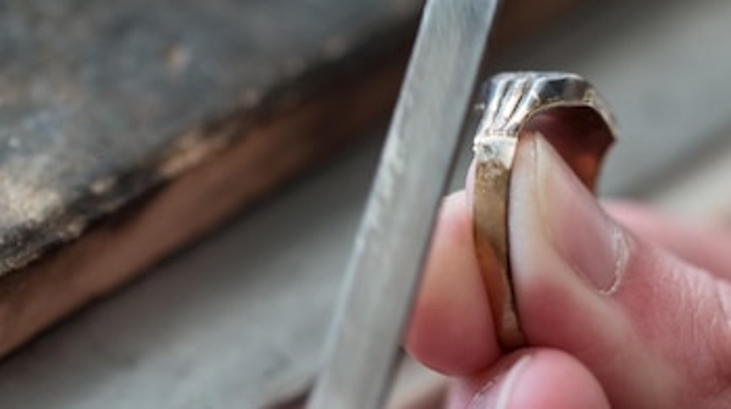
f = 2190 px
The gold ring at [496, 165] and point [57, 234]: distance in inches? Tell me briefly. Looks like 2.2 in.
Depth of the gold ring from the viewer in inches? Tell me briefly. 7.5 in from the camera.
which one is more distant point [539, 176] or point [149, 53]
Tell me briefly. point [149, 53]
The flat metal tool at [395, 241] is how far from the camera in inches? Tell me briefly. Depth: 7.1 in.
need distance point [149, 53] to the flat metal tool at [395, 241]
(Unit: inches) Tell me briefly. roughly 3.0 in
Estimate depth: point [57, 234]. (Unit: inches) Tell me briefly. That's 8.8 in.
